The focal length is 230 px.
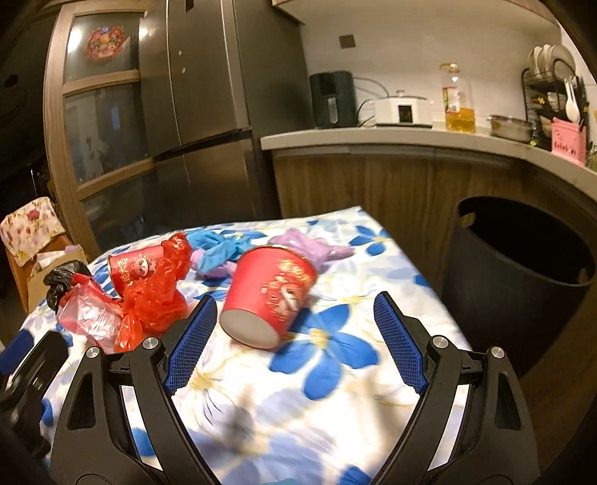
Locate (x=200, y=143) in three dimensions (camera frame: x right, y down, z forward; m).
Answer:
(-0.402, -0.398, 0.844)

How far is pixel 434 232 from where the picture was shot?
70.9cm

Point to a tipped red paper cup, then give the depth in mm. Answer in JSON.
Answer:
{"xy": [269, 295], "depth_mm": 171}

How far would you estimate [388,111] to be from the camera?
2.585 ft

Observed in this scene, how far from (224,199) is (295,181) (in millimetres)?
310

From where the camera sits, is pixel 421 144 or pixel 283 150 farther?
pixel 283 150

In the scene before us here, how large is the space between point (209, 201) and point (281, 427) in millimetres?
979

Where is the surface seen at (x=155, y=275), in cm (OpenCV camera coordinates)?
(-12.6, 3.5, 17.6)

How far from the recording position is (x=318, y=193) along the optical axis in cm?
86.4

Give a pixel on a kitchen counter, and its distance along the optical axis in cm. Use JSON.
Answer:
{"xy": [373, 140], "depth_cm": 65.8}

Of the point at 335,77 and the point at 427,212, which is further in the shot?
the point at 335,77

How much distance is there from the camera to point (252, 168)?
2.723 feet

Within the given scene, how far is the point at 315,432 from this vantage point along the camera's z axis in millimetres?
110

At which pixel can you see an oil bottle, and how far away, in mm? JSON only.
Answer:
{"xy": [459, 101], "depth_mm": 669}

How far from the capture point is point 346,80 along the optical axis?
902mm

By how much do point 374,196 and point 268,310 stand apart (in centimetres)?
70.2

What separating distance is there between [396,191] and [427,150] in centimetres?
18.6

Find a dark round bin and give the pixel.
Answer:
(522, 269)

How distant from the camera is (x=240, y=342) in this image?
187 millimetres

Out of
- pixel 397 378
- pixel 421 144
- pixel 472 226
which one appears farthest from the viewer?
pixel 421 144

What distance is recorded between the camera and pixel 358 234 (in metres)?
0.383
